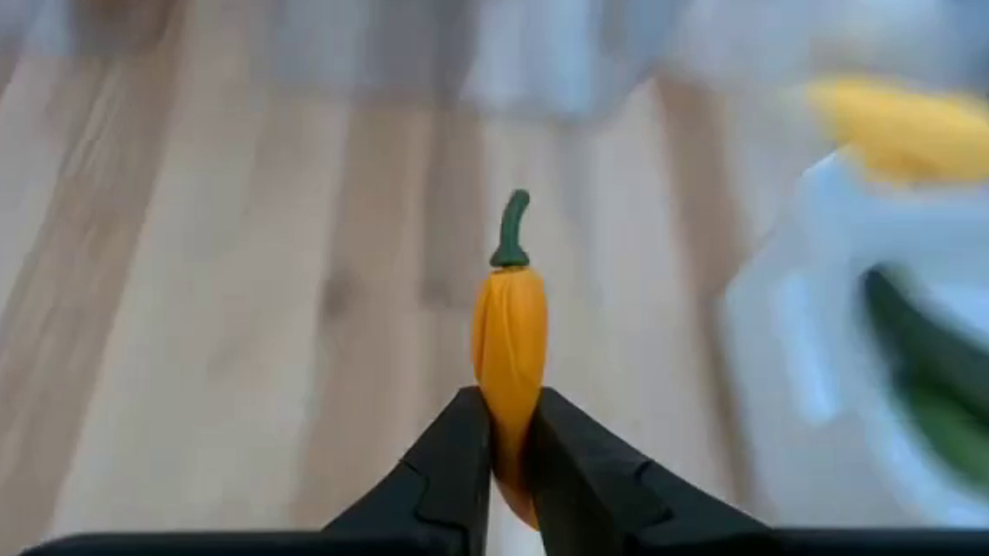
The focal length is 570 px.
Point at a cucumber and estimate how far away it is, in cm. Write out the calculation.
Pixel: (940, 352)
Endpoints: (914, 374), (957, 323)
Apparent span = sqrt((957 - 914)^2 + (374 - 323)^2) = 67 px
Real span ≈ 2.7 cm
Depth = focal length * real span / apparent span = 570 * 2.7 / 67 = 23.0 cm
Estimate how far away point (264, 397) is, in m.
0.24
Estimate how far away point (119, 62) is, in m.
0.31
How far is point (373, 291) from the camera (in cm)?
26.3
